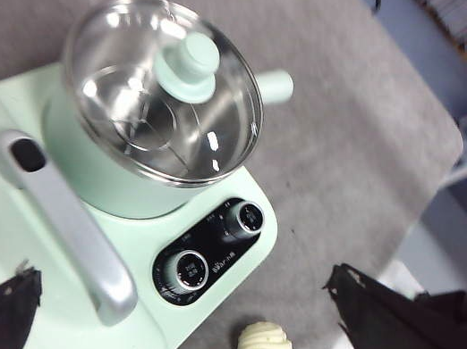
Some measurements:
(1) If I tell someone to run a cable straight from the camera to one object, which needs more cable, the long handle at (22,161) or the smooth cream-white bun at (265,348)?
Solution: the smooth cream-white bun
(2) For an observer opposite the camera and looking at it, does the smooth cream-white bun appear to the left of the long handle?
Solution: yes
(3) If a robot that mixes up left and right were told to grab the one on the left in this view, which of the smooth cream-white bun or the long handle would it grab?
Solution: the smooth cream-white bun
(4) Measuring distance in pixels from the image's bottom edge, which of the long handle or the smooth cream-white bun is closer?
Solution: the smooth cream-white bun
